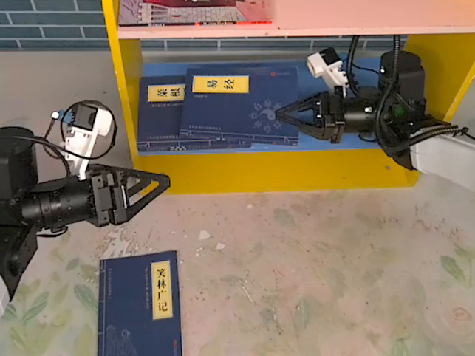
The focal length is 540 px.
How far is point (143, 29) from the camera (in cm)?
70.0
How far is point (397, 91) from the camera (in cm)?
78.9
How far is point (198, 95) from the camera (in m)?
0.89
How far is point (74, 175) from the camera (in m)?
0.66
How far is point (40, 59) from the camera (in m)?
1.26
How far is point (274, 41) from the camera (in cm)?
129.9
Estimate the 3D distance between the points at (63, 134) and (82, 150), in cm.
3.0
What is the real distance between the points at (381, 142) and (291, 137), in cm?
14.4
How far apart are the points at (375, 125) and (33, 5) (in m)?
0.79
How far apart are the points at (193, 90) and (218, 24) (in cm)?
22.0
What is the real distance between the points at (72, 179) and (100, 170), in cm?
3.5
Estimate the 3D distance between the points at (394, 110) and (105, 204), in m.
0.43
